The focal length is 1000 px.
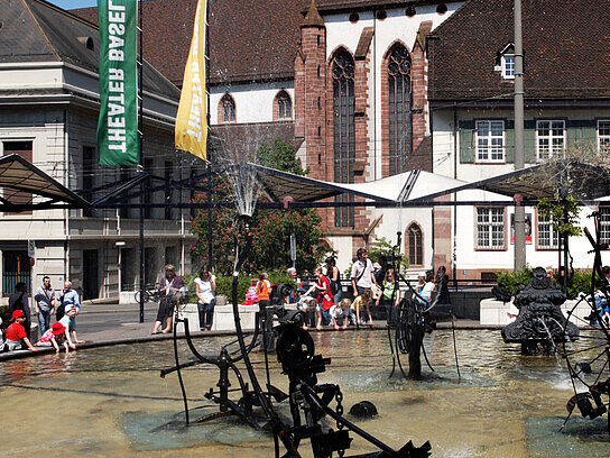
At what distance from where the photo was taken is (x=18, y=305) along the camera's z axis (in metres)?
19.6

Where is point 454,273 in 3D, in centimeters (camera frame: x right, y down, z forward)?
(588, 174, 3904)

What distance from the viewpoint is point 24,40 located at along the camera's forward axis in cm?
4296

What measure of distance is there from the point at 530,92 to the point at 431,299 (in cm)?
2811

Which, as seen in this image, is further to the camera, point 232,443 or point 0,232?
point 0,232

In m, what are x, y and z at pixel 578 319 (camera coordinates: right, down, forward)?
(5.66, 1.88, 20.42)

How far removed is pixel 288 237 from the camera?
45.0 m

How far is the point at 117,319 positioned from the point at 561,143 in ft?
79.3

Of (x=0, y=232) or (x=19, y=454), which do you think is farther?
(x=0, y=232)

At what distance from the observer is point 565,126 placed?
45.1 meters

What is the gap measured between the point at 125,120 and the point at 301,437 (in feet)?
93.7

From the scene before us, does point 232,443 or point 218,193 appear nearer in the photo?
point 232,443

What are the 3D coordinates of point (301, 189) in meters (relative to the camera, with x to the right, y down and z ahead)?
(-0.09, -1.11, 27.94)

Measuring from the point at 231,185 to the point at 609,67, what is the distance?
2225 cm

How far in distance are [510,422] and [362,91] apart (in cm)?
5427

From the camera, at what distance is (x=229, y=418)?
458 inches

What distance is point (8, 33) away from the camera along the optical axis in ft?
143

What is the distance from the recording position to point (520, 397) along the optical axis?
12453mm

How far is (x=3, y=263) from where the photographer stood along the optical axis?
40.7m

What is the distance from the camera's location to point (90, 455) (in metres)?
9.93

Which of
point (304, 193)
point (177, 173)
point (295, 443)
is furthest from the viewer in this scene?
point (177, 173)

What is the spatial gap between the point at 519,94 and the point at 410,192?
3614 mm

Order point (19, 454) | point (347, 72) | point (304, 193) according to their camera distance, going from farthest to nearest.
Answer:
point (347, 72) → point (304, 193) → point (19, 454)
